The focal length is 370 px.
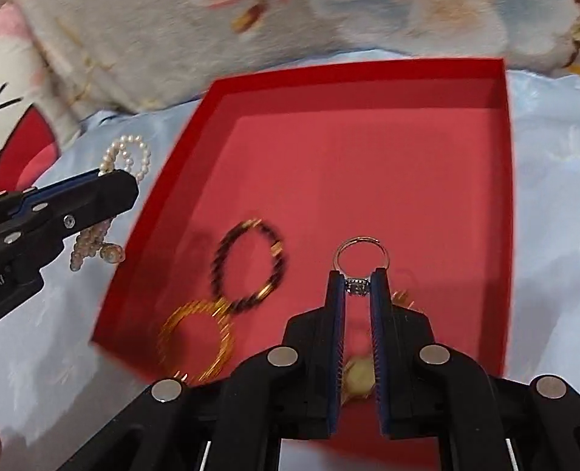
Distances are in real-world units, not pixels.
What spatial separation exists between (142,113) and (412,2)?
1.368ft

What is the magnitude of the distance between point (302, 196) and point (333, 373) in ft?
0.668

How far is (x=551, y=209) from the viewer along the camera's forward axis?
192mm

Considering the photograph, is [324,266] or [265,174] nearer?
[324,266]

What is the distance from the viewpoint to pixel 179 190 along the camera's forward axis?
0.958 ft

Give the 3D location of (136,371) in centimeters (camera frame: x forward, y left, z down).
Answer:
(21.0, 9.8, 8.5)

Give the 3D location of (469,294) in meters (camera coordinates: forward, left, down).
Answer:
(0.191, -0.098, 0.035)

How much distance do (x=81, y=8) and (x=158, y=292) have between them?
0.366 m

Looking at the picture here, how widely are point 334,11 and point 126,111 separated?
393 mm

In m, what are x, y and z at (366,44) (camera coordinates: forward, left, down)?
(0.308, -0.066, -0.175)

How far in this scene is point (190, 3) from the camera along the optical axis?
1.049 feet

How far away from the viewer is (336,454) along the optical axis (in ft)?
0.586

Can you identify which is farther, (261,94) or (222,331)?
(261,94)

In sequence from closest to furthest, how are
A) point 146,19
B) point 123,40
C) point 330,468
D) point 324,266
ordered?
1. point 330,468
2. point 324,266
3. point 146,19
4. point 123,40

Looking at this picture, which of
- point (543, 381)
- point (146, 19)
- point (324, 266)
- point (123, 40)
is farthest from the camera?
point (123, 40)

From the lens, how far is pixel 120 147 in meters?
0.163

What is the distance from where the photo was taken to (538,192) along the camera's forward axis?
0.656 feet

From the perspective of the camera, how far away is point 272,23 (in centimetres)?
31.9

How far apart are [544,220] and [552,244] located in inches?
0.69

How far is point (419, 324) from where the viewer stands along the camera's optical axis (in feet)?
0.273

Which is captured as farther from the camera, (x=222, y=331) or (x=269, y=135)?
(x=269, y=135)

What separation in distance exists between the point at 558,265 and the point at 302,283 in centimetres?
15.9

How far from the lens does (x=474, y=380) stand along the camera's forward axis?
60 mm
